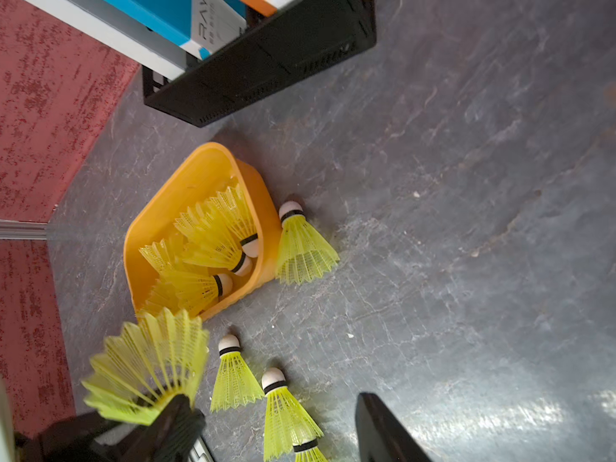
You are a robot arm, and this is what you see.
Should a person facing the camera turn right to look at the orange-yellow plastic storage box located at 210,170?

yes

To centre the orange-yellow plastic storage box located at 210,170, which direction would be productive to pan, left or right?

left

